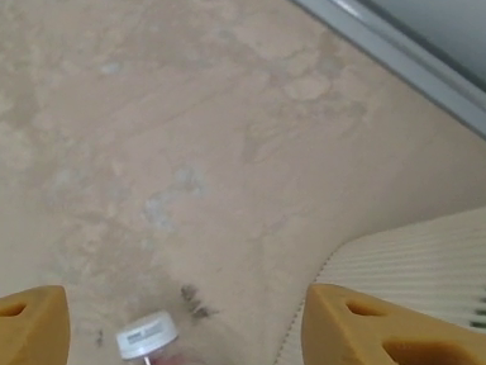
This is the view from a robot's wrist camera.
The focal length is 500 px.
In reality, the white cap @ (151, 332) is 22 millimetres wide.
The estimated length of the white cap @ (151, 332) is 40 millimetres.
